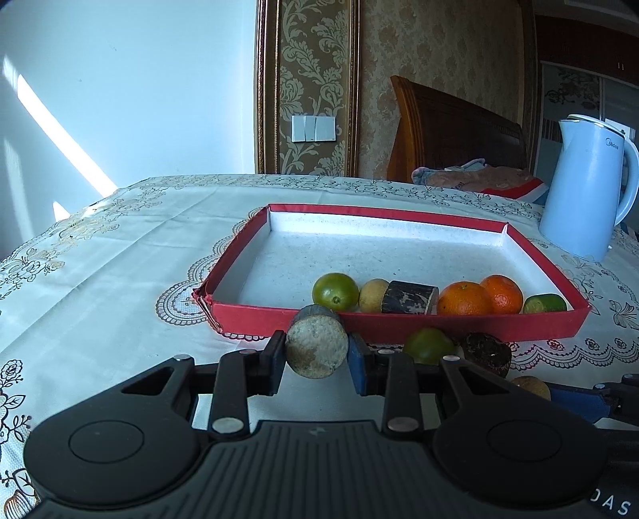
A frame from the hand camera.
Prompt: Find the depth of the spot at pixel (566, 326). Give it in metres. Number only.
Response: 0.18

Prompt: Find the depth of the red tray near (399, 317). Give it in metres. Number only.
Response: 0.18

Prompt: Find the depth of the embroidered white tablecloth near (100, 260). Give it in metres. Number only.
Response: 0.30

Prompt: Find the depth of the wooden chair near (451, 132). Give it in metres. Number only.
Response: 1.30

Prompt: Find the depth of the spot at pixel (74, 220). Give it in metres. Number only.
Response: 0.42

Prompt: Find the depth of the spot at pixel (187, 431). Give it in metres. Number only.
Response: 0.05

Prompt: How far is the spot at pixel (300, 86) beyond the spot at pixel (126, 335) as seen from the camera (metres)? Number only.
Response: 0.66

Prompt: Calculate the distance from the red tray near (399, 317) to the wooden chair near (451, 132). Give it in metres. Number only.
Response: 1.47

